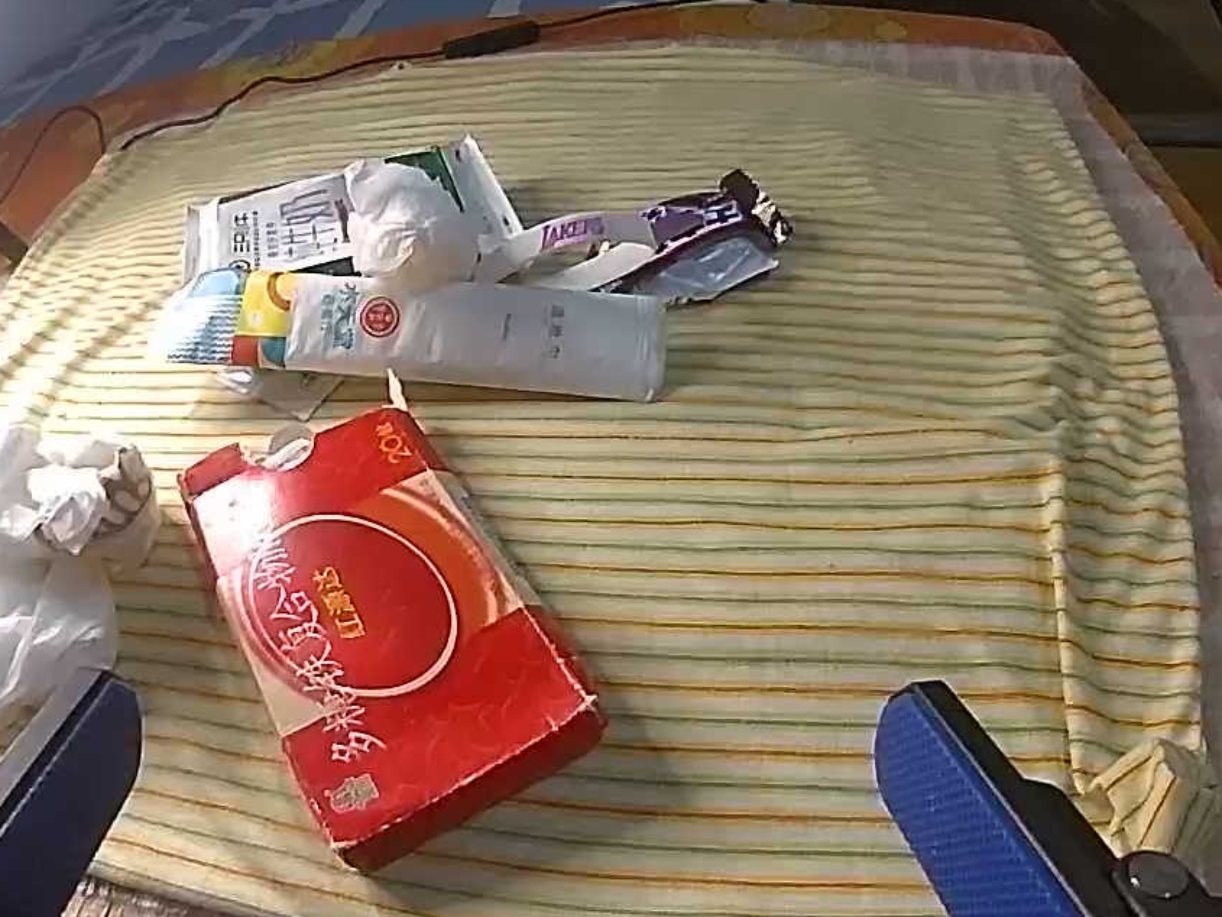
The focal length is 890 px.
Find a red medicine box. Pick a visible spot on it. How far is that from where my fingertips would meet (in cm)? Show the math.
Where the fingertips would meet: pixel (507, 663), depth ~ 12.9 cm
Red medicine box: pixel (418, 680), depth ~ 22.8 cm
Ahead = object depth - fingertip depth = 22.8 - 12.9 = 9.9 cm
Right of the fingertips ~ -2.3 cm
Down from the fingertips ~ 3.3 cm
Straight-line distance = sqrt(ahead**2 + right**2 + down**2) = sqrt(9.9**2 + (-2.3)**2 + 3.3**2) = 10.7 cm
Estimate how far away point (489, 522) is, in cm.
28.5
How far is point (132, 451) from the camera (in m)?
0.28
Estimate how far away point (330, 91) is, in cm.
54.5
